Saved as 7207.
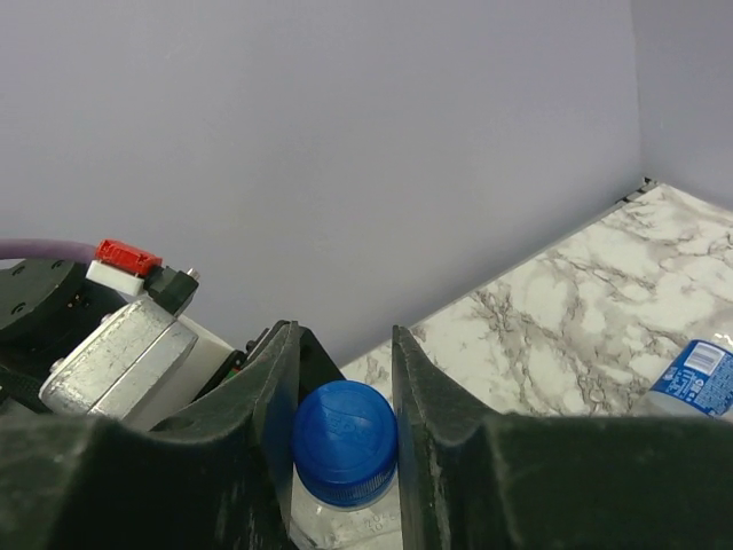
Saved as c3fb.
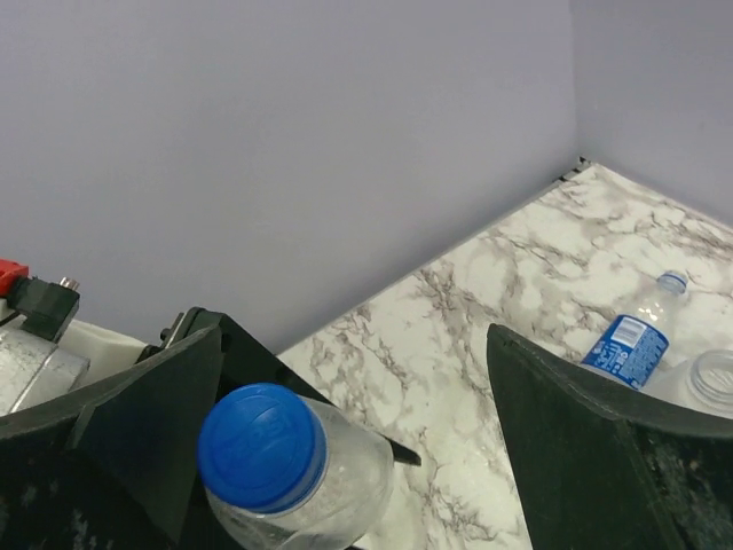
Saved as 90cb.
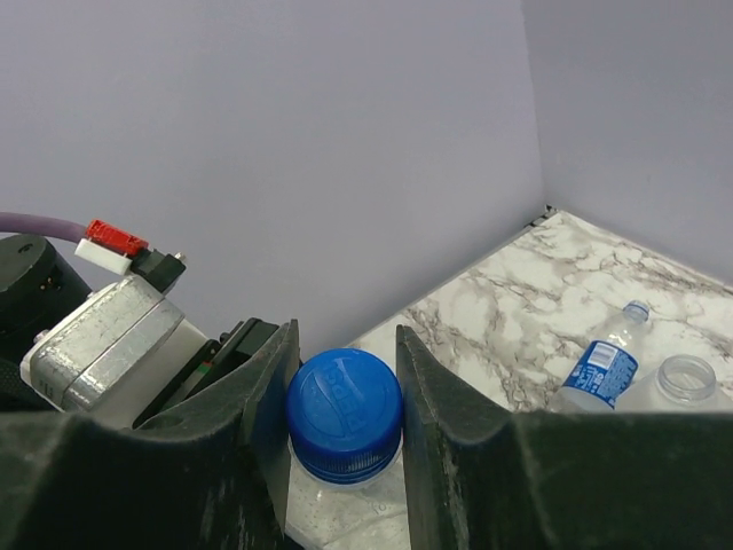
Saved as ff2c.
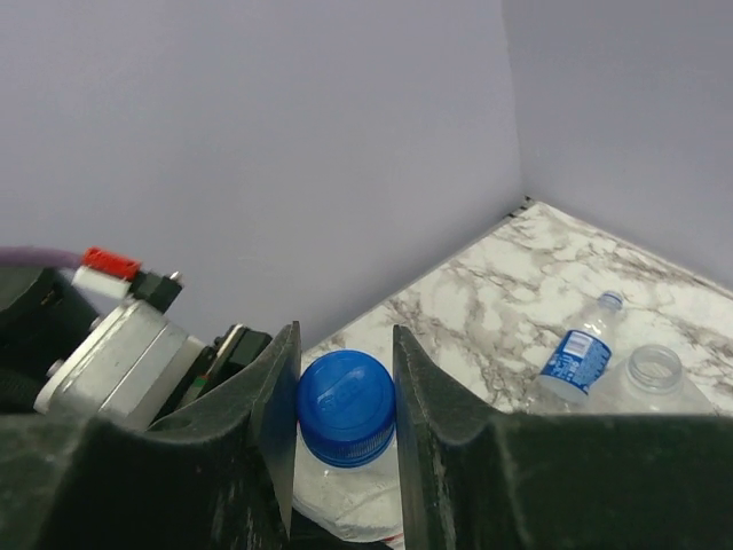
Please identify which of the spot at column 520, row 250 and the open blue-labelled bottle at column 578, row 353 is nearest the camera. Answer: The open blue-labelled bottle at column 578, row 353
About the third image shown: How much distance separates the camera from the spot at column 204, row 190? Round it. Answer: 59 centimeters
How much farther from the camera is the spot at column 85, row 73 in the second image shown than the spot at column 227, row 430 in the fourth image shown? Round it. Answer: 39 centimeters
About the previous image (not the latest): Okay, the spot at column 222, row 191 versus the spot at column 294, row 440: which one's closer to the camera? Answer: The spot at column 294, row 440
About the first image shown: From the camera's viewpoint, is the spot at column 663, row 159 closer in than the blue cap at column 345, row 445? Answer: No
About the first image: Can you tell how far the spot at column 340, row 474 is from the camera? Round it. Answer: 11 centimeters
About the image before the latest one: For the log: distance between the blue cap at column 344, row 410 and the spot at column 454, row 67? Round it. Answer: 68 centimeters
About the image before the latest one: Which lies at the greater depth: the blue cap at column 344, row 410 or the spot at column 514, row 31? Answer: The spot at column 514, row 31
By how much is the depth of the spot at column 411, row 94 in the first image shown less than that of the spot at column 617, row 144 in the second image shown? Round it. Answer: 13 centimeters
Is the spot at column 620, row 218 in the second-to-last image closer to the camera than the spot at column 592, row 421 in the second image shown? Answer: No
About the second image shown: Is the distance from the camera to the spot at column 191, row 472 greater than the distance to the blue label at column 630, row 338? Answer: No
